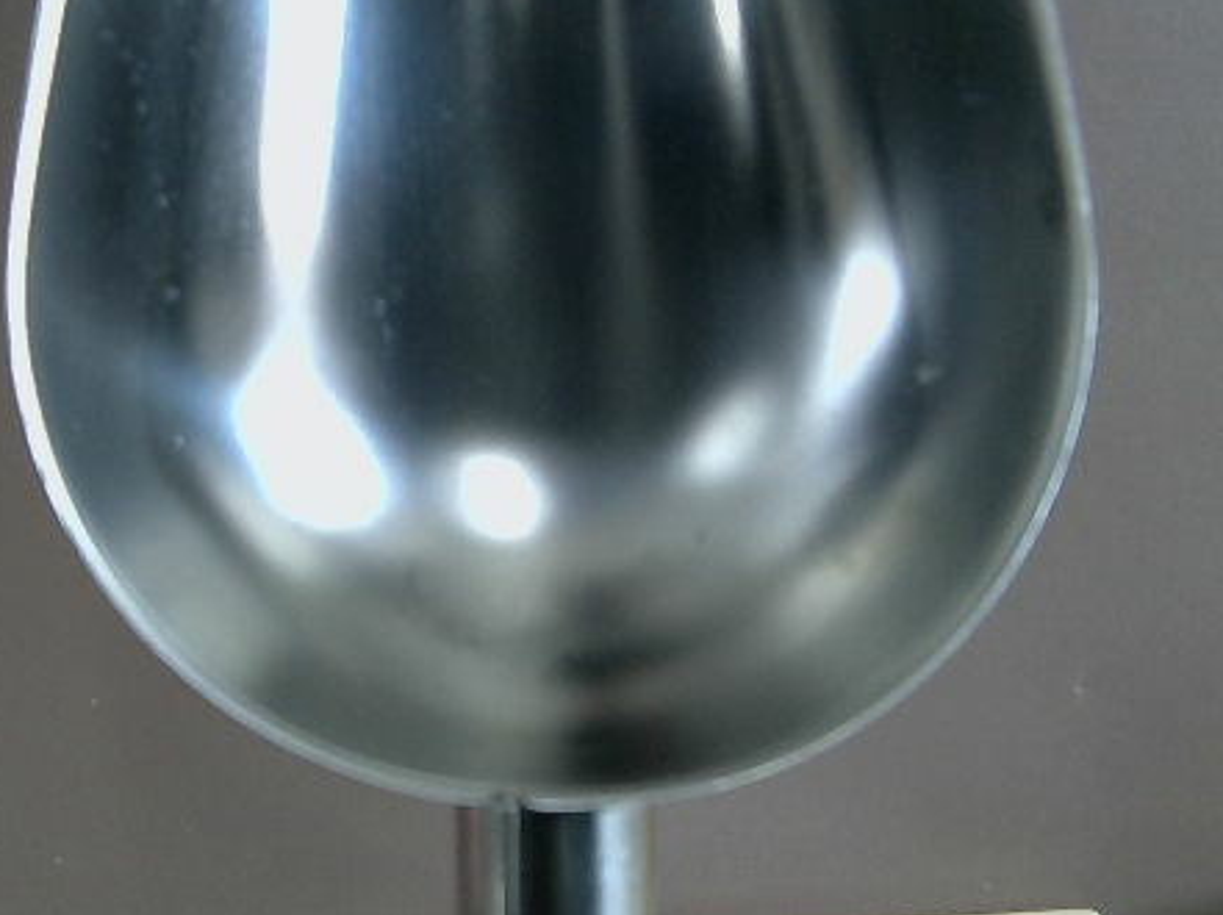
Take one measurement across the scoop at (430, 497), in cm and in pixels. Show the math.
Real span: about 9.3 cm
Edges: (51, 497), (1049, 497)
Apparent span = 1049 - 51 = 998 px
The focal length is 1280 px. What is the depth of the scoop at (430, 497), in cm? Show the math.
Depth = focal length * real span / apparent span = 1280 * 9.3 / 998 = 11.9 cm
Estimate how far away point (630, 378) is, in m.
0.13
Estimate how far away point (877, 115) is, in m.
0.13
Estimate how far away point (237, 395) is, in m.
0.13
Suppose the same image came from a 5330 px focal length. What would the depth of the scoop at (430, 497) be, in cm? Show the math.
Depth = focal length * real span / apparent span = 5330 * 9.3 / 998 = 49.7 cm
